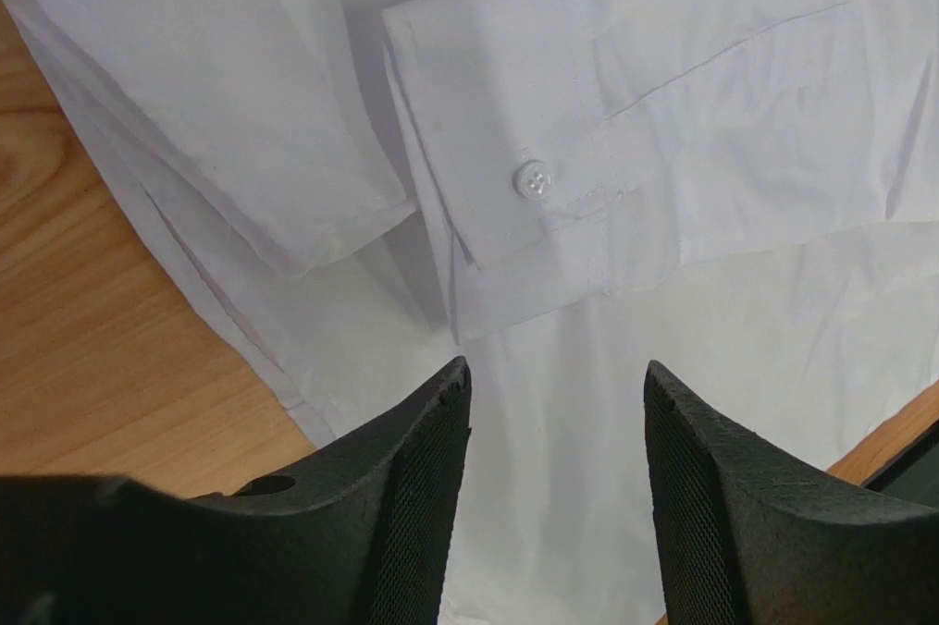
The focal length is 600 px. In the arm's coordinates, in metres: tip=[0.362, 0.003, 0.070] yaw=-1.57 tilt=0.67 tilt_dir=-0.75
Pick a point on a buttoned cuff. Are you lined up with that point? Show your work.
Buttoned cuff: at (528, 177)
Where the gripper would land, going straight down: (493, 313)
Gap right in the image ≈ 0.011 m
Gap up in the image ≈ 0.041 m
Image right, in the arm's axes = (cos(yaw), sin(yaw)) = (cos(-1.57), sin(-1.57)) = (0.001, -1.000)
Image up, in the arm's axes = (-sin(yaw), cos(yaw)) = (1.000, 0.001)
Move = gap right × image right + gap up × image up = 0.011 × (0.001, -1.000) + 0.041 × (1.000, 0.001) = (0.041, -0.011) m
Target = tip + move = (0.362, 0.003) + (0.041, -0.011) = (0.403, -0.008) m
Distance to move = √(0.041² + (-0.011)²) = 0.042 m
Lined up (within 0.02 m)? 0.042 ≥ 0.02, so no
